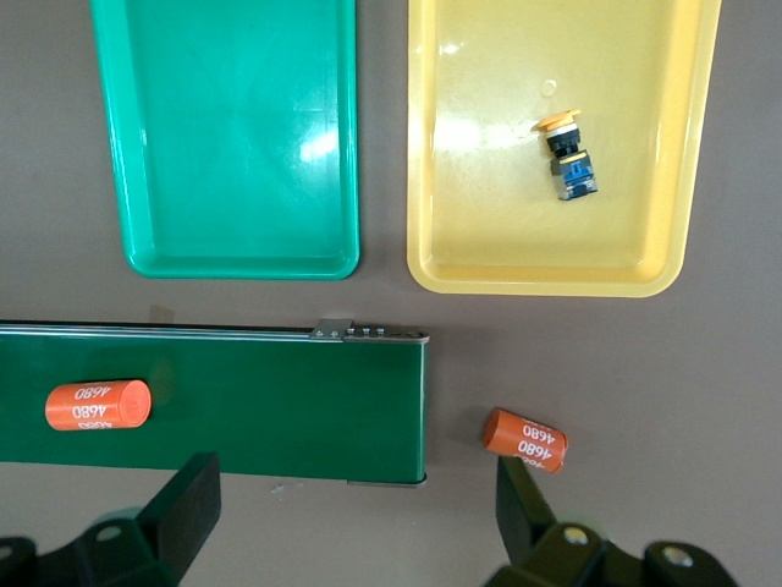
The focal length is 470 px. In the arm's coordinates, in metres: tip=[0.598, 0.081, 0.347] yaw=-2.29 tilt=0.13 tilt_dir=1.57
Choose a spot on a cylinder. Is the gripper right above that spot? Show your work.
Cylinder: pixel (102, 404)
Going straight down, the gripper lands at: (411, 286)
Error right in the picture ≈ -0.300 m
Error up in the picture ≈ -0.101 m
Picture right, in the arm's axes = (cos(yaw), sin(yaw)) = (cos(-2.29), sin(-2.29)) = (-0.659, -0.752)
Picture up, in the arm's axes = (-sin(yaw), cos(yaw)) = (0.752, -0.659)
Move = error right * picture right + error up * picture up = -0.300 * (-0.659, -0.752) + (-0.101) * (0.752, -0.659) = (0.122, 0.292) m
Goal = tip + move = (0.598, 0.081) + (0.122, 0.292) = (0.720, 0.373) m
Length of the move = sqrt(0.122^2 + 0.292^2) = 0.316 m
Lined up (within 0.02 m)? 0.316 >= 0.02, so no
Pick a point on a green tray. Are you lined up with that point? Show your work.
Green tray: pixel (229, 97)
Going straight down, the gripper lands at: (411, 286)
Error right in the picture ≈ -0.182 m
Error up in the picture ≈ 0.196 m
Picture right, in the arm's axes = (cos(yaw), sin(yaw)) = (cos(-2.29), sin(-2.29)) = (-0.659, -0.752)
Picture up, in the arm's axes = (-sin(yaw), cos(yaw)) = (0.752, -0.659)
Move = error right * picture right + error up * picture up = -0.182 * (-0.659, -0.752) + 0.196 * (0.752, -0.659) = (0.267, 0.008) m
Goal = tip + move = (0.598, 0.081) + (0.267, 0.008) = (0.865, 0.089) m
Length of the move = sqrt(0.267^2 + 0.008^2) = 0.267 m
Lined up (within 0.02 m)? 0.267 >= 0.02, so no
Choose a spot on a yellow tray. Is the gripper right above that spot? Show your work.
Yellow tray: pixel (497, 66)
Going straight down, the gripper lands at: (411, 286)
Error right in the picture ≈ 0.085 m
Error up in the picture ≈ 0.214 m
Picture right, in the arm's axes = (cos(yaw), sin(yaw)) = (cos(-2.29), sin(-2.29)) = (-0.659, -0.752)
Picture up, in the arm's axes = (-sin(yaw), cos(yaw)) = (0.752, -0.659)
Move = error right * picture right + error up * picture up = 0.085 * (-0.659, -0.752) + 0.214 * (0.752, -0.659) = (0.105, -0.205) m
Goal = tip + move = (0.598, 0.081) + (0.105, -0.205) = (0.703, -0.124) m
Length of the move = sqrt(0.105^2 + (-0.205)^2) = 0.230 m
Lined up (within 0.02 m)? 0.230 >= 0.02, so no
